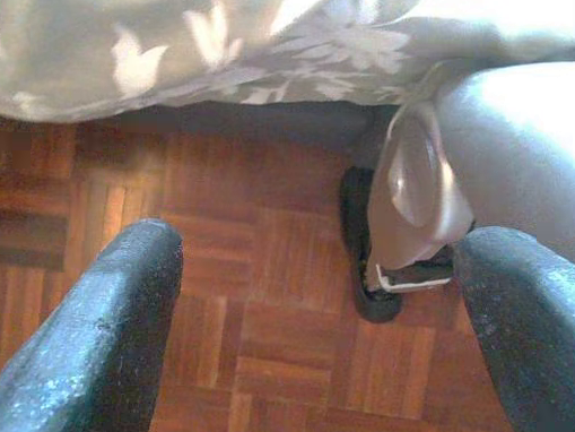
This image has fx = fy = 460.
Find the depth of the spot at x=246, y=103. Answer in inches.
14.4 inches.
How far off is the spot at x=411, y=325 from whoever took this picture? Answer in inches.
25.8 inches.
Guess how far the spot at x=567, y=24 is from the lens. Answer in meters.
0.191 meters.
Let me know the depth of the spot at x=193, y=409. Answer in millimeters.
659 millimeters.
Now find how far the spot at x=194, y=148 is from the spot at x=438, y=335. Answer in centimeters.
43.7 centimeters.
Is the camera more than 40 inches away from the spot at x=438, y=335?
Nope.
